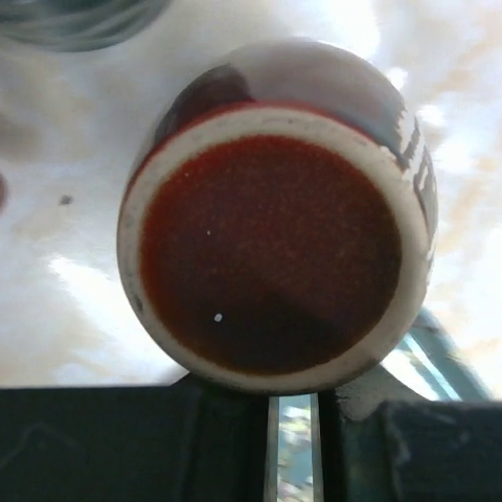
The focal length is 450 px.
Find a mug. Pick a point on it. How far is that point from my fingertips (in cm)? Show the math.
Where the fingertips would meet: pixel (293, 309), depth ≈ 14.9 cm
Mug: pixel (278, 224), depth ≈ 6.3 cm
Forward = object depth − fingertip depth = 6.3 − 14.9 = -8.6 cm
Right of the fingertips ≈ -0.2 cm
Down from the fingertips ≈ -2.3 cm
Distance = √(forward² + right² + down²) = √((-8.6)² + (-0.2)² + (-2.3)²) = 8.9 cm
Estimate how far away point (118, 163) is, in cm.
16.6
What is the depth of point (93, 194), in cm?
16.7
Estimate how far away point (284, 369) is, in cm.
7.3
